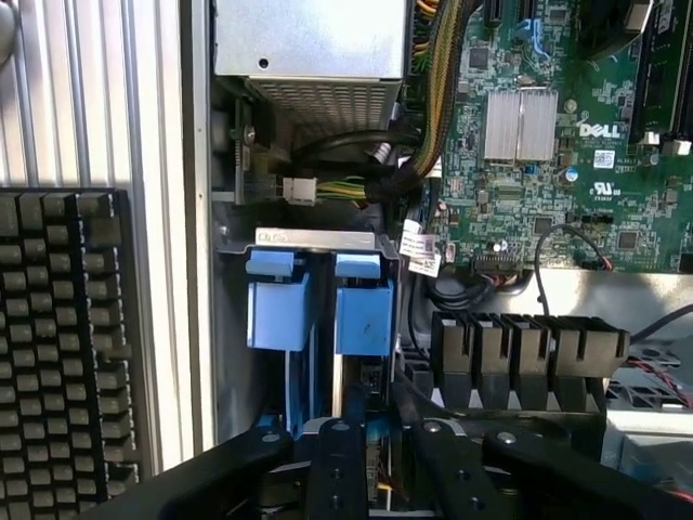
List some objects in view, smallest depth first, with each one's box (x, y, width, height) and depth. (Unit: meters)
1. silver heat sink: [214, 0, 194, 138], 0.140 m
2. bundled cable: [365, 0, 116, 203], 0.198 m
3. bundled cable: [291, 130, 128, 35], 0.211 m
4. bundled cable: [316, 177, 49, 23], 0.222 m
5. bundled cable: [411, 0, 29, 74], 0.247 m
6. bundled cable: [628, 359, 65, 49], 0.261 m
7. green motherboard: [434, 0, 259, 273], 0.271 m
8. silver heat sink: [484, 89, 74, 72], 0.273 m
9. bundled cable: [631, 304, 62, 39], 0.273 m
10. bundled cable: [534, 223, 79, 93], 0.284 m
11. bundled cable: [406, 274, 89, 87], 0.287 m
12. black keyboard: [0, 190, 151, 330], 0.317 m

